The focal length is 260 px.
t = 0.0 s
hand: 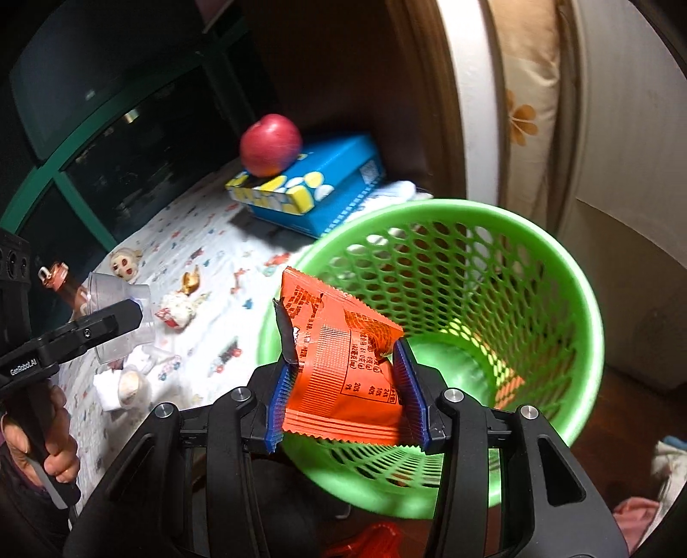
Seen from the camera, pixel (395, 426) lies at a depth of 3.5 inches.
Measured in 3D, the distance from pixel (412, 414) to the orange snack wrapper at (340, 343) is 1.6 inches.
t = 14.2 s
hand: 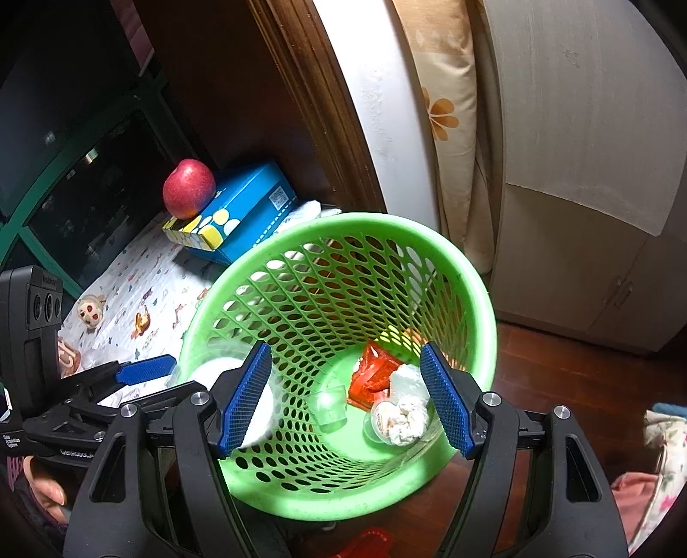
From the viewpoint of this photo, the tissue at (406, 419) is 11.7 inches away.
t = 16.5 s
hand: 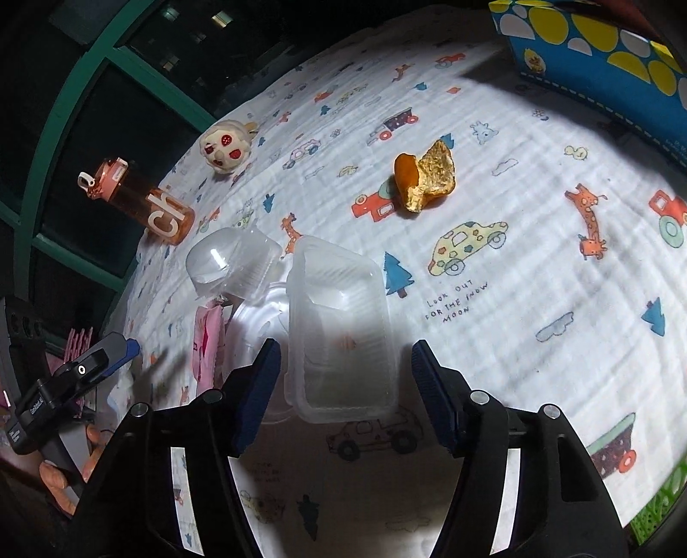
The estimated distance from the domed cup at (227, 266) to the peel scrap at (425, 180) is 5.4 inches.
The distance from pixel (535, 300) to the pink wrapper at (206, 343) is 7.0 inches.
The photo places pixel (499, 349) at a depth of 4.1 inches.
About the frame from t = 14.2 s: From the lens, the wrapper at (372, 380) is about 14.4 inches away.
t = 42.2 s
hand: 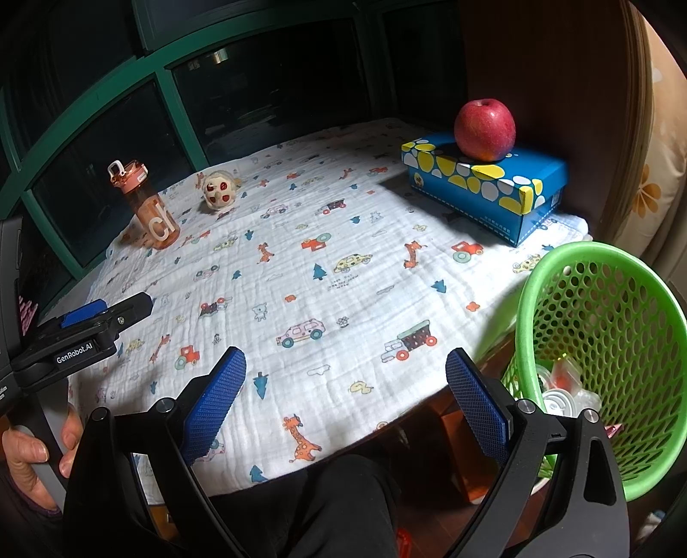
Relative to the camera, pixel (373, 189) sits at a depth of 18.2 inches.
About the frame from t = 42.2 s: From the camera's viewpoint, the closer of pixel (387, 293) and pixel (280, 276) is pixel (387, 293).
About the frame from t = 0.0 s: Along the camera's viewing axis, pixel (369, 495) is 4.4 inches out.
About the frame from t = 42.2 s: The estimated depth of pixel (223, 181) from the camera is 20.3 inches.
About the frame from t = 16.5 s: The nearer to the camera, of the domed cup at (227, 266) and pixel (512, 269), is pixel (512, 269).
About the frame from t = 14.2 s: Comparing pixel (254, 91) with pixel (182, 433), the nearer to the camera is pixel (182, 433).
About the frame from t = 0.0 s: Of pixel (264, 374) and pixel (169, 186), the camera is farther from pixel (169, 186).
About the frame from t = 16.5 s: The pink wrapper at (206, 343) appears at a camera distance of 5.3 inches.
